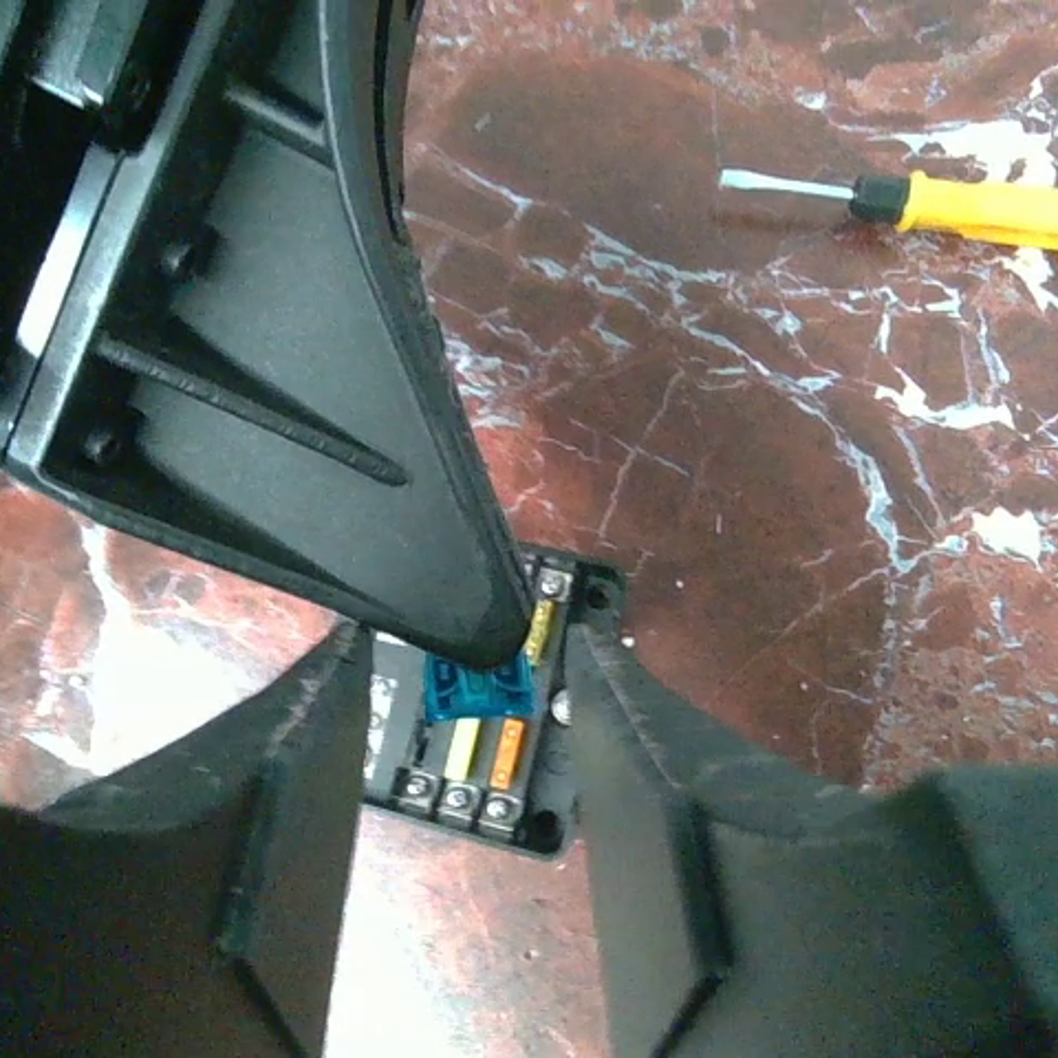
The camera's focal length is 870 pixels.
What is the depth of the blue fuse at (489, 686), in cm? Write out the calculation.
True size ≈ 1.9 cm
Edges: (425, 688), (531, 686)
Size in the image = √((531 − 425)² + (688 − 686)²) = 106 px
Depth = focal length × true size ÷ size in the image = 870 × 1.9 ÷ 106 = 15.6 cm
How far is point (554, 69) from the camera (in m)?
0.326
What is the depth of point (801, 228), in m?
0.298
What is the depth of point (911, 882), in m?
0.037
